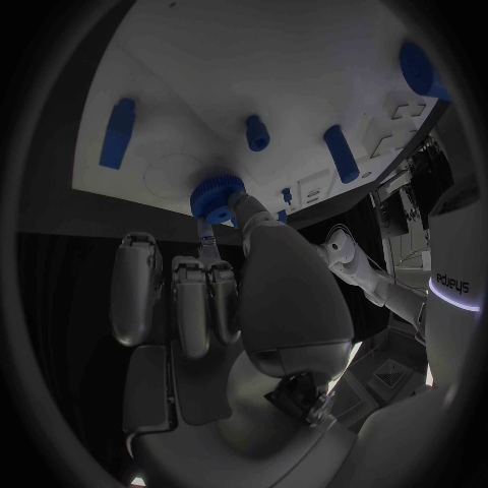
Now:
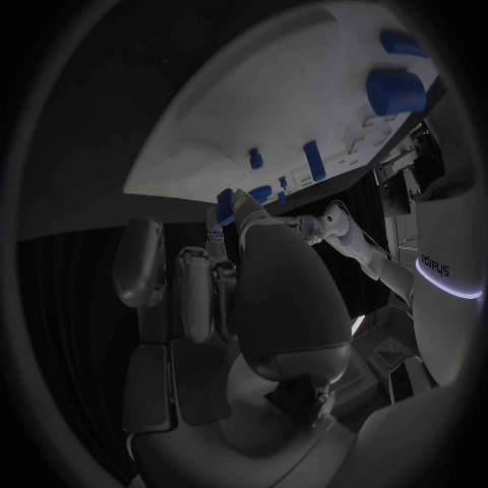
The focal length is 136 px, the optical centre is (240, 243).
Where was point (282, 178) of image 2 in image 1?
[286, 190]
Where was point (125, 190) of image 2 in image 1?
[74, 184]
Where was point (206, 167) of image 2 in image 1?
[181, 154]
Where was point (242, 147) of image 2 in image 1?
[234, 111]
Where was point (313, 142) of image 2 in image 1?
[337, 127]
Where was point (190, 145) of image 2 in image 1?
[150, 107]
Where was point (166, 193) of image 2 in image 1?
[129, 195]
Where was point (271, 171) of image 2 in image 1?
[276, 173]
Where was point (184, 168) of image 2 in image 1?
[147, 152]
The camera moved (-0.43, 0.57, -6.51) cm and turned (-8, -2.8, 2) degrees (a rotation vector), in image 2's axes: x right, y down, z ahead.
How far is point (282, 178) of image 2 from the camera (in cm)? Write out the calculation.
In image 1: (286, 190)
Lens distortion: too large to triangulate
Depth by eye ~ 25.5 cm
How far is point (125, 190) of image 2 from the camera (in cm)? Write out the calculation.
In image 1: (74, 184)
Lens distortion: too large to triangulate
Depth by eye ~ 12.6 cm
